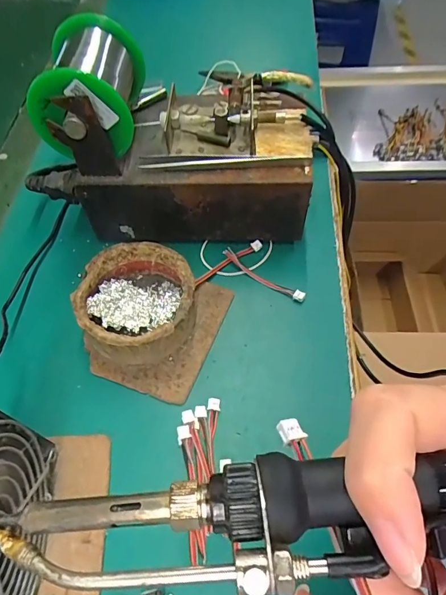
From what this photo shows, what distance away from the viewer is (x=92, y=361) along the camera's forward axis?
0.291 meters

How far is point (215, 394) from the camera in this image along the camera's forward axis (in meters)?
0.280

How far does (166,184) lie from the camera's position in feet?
0.974

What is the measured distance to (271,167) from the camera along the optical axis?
0.298 meters

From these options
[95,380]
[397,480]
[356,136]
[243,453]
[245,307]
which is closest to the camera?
[397,480]

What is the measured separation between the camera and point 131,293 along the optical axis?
1.027 ft

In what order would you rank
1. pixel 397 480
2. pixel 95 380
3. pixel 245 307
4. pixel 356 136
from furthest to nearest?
pixel 356 136, pixel 245 307, pixel 95 380, pixel 397 480

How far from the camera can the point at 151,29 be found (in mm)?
1085

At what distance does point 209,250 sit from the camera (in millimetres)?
355

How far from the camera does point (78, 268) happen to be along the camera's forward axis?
34.1cm

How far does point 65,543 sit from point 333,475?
0.639ft

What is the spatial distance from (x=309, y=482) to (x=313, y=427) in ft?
0.549

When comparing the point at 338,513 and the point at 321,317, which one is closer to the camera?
the point at 338,513

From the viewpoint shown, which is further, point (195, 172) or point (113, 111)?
point (195, 172)

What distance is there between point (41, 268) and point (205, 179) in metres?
0.168

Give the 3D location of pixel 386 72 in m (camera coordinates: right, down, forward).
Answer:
(0.463, -0.635, 1.161)

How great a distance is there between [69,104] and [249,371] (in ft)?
0.703

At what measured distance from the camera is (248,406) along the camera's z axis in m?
0.276

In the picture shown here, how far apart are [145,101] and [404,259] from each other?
40.62 inches

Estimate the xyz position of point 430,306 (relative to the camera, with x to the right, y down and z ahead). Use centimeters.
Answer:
(65.7, 2.8, 129.4)

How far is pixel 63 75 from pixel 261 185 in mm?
147

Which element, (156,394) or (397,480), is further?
(156,394)

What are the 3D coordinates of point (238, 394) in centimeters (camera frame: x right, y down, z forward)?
(1.1, 6.8, 28.1)
